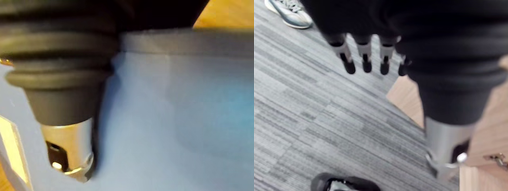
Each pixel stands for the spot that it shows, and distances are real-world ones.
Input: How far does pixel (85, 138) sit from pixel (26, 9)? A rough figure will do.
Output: 11 centimetres
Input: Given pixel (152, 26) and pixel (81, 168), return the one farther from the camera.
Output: pixel (81, 168)
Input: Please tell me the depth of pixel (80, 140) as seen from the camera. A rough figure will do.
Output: 11 centimetres
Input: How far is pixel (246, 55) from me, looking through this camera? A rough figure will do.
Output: 9 centimetres
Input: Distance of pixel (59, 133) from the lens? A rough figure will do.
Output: 10 centimetres
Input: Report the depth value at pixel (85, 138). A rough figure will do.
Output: 11 centimetres
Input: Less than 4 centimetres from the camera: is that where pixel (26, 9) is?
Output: no
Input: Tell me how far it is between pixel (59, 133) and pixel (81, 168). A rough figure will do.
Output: 5 centimetres
